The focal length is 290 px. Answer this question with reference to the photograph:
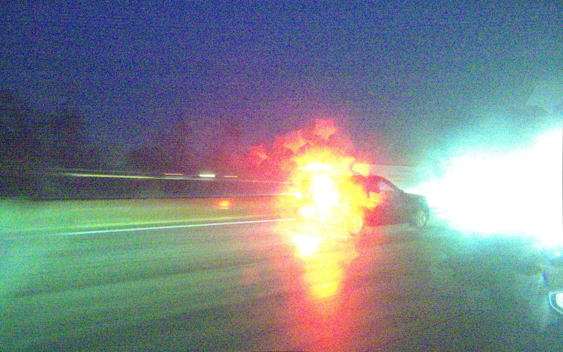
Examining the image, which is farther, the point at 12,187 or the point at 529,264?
the point at 12,187

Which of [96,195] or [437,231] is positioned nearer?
[437,231]

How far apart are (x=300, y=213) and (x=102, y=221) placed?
21.0 feet

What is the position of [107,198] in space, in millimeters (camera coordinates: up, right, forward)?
(-634, -5647, 9271)

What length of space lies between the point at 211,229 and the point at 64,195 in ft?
16.3

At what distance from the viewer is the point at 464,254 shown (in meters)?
5.80

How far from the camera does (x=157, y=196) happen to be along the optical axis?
10.1 m

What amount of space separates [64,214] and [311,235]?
7374mm

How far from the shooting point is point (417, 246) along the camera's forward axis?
6441mm

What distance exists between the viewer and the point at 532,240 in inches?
285

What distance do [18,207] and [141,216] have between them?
314 cm

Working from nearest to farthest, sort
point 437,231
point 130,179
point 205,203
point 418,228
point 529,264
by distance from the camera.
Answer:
point 529,264, point 437,231, point 418,228, point 205,203, point 130,179

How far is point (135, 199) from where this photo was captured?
9.68m

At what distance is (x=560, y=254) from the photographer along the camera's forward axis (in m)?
5.94

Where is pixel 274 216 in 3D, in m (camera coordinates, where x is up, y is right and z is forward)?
(-0.84, -0.20, 6.50)

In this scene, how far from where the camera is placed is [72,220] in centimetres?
864

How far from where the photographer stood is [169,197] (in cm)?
1018

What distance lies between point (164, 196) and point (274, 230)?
5.32 meters

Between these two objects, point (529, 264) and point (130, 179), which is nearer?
point (529, 264)

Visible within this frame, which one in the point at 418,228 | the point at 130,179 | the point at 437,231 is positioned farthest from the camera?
the point at 130,179

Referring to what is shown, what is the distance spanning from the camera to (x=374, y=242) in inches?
265

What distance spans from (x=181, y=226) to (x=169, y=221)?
3.76 ft

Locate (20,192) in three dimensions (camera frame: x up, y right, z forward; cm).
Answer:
(-40, -751, 822)
